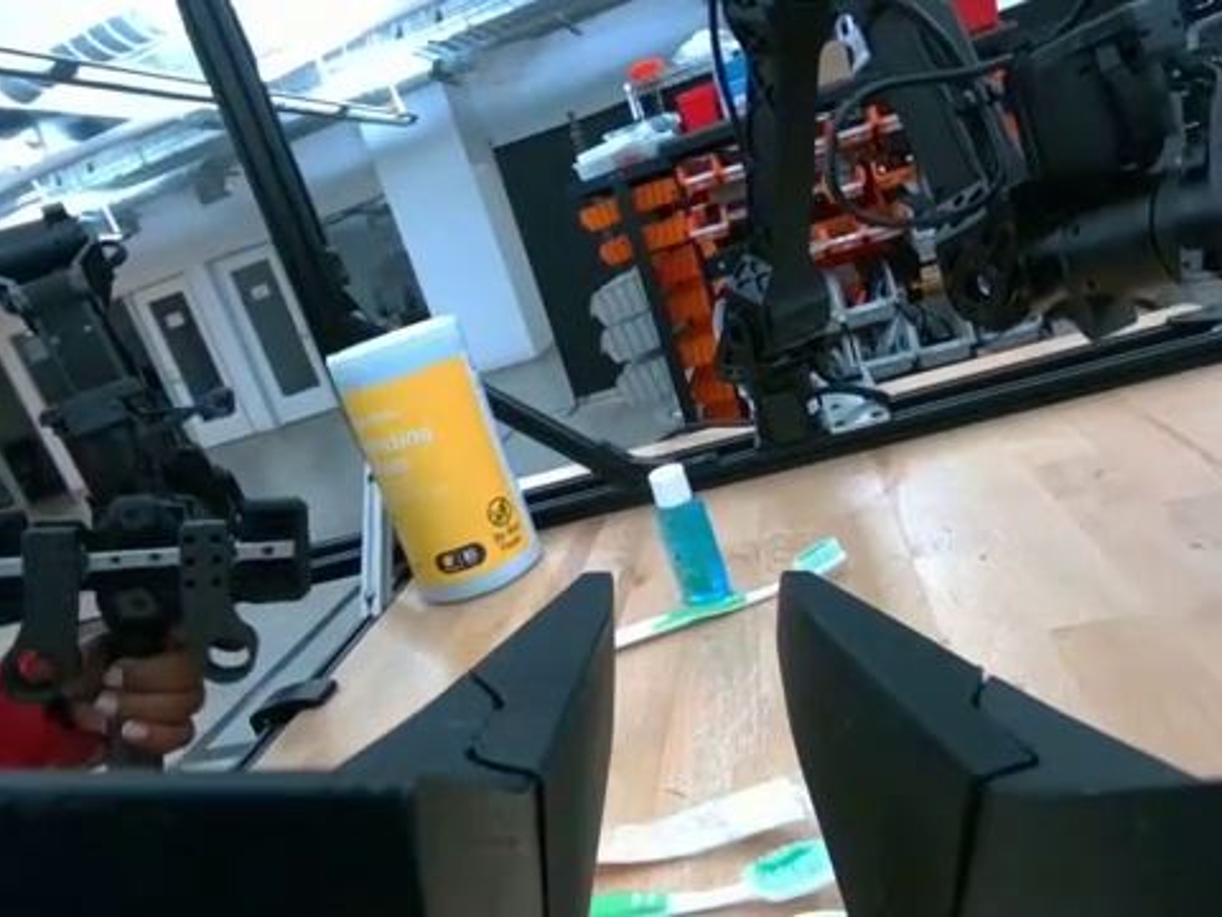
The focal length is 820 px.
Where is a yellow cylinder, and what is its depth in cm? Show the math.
Pixel: (428, 459)
Opposite edges: (386, 335), (490, 589)
Span in the image = √((490 - 386)² + (589 - 335)²) = 274 px
Actual span ≈ 21.2 cm
Depth = focal length × actual span / span in the image = 820 × 21.2 / 274 = 63.4 cm
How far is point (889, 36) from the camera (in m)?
0.457
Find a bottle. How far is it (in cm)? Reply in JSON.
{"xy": [686, 541], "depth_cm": 51.5}
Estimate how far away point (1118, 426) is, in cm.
57.2
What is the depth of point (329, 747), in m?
0.503
